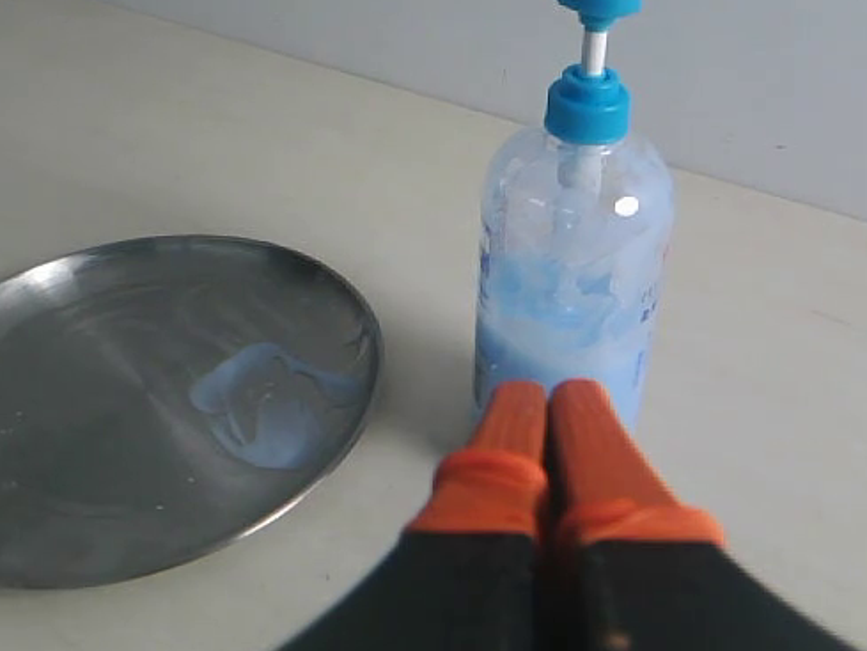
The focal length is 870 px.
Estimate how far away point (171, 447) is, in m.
0.462
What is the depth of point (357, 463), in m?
0.462
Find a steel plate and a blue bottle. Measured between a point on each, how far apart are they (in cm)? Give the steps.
Steel plate: at (78, 506), depth ~ 42.9 cm
Blue bottle: at (573, 259), depth ~ 36.7 cm
Gap across the image ~ 26.8 cm
Depth gap = 42.9 - 36.7 = 6.2 cm
Distance = sqrt(gap across the image**2 + depth gap**2) = sqrt(26.8**2 + 6.2**2) = 27.5 cm
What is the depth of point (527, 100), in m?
0.785
